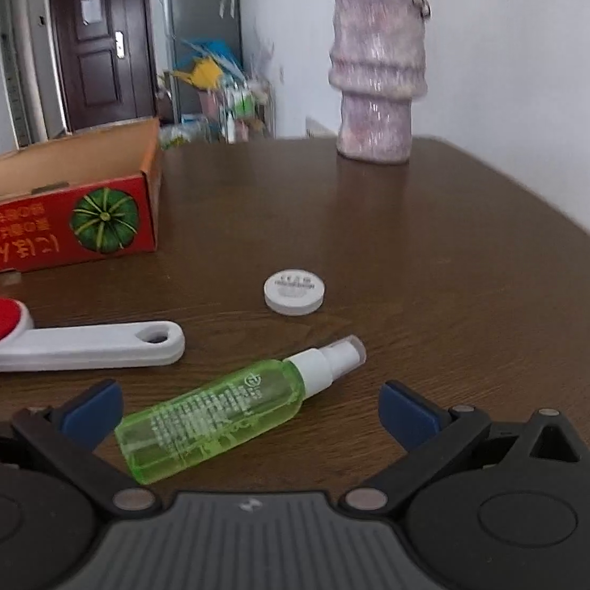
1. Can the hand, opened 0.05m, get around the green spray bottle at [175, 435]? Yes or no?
Yes
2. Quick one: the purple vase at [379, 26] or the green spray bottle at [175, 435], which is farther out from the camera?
The purple vase
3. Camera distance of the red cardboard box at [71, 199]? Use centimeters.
28.2cm
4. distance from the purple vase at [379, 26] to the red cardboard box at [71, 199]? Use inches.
15.7in
